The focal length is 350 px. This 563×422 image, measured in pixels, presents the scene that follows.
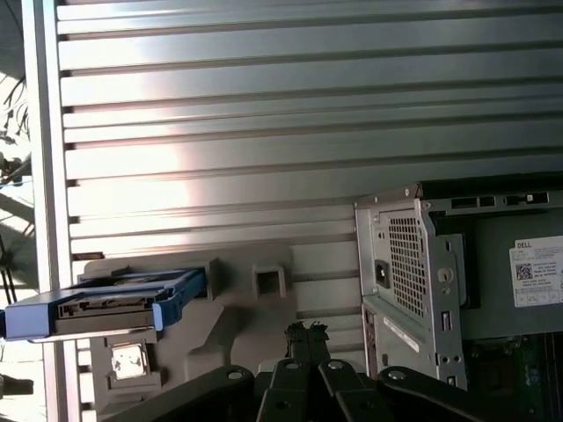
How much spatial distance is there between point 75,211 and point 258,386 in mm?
339

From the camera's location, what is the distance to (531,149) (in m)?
0.38

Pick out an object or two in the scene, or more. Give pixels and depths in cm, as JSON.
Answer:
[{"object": "disk", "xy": [115, 303], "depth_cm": 21.7}, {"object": "grey fixture", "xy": [238, 308], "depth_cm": 36.4}]

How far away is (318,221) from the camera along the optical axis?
1.229 feet

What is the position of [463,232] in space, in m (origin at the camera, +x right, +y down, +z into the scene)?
(0.109, 0.010, 0.208)

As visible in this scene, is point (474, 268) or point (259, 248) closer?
point (474, 268)

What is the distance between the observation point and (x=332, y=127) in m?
0.38

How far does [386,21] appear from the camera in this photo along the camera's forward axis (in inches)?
14.99

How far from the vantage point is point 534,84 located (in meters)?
0.38

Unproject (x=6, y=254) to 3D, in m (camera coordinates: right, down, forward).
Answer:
(-0.924, 0.132, 1.157)

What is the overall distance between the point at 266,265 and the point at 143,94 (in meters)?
0.23

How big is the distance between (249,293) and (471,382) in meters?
0.25

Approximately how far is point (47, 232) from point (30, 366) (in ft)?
3.65

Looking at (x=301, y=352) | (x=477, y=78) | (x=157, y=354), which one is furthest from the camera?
(x=477, y=78)

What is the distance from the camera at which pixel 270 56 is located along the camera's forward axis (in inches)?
14.83

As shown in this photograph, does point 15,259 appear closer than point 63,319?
No

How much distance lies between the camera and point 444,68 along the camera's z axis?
381 mm

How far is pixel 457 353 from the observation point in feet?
0.66
